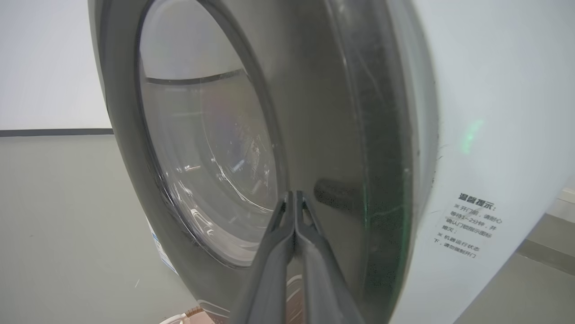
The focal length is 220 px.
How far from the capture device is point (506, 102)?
12.5 centimetres

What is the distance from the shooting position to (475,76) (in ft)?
0.436

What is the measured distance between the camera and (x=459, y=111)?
0.143 meters

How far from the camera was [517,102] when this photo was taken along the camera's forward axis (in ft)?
0.394

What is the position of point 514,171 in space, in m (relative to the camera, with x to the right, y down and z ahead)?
(0.138, -0.006, 0.128)

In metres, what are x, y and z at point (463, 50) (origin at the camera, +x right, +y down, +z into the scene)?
(0.111, -0.083, 0.132)

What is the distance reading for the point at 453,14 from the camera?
127 mm

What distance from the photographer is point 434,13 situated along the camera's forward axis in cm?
13.3

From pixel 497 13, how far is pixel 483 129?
0.215 ft

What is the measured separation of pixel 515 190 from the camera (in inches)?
4.92

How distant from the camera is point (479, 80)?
13.2cm

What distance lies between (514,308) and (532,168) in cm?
71.5

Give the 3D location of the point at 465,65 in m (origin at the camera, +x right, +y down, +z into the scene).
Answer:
(0.113, -0.074, 0.135)

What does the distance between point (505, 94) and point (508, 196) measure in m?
0.061

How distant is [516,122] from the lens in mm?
124
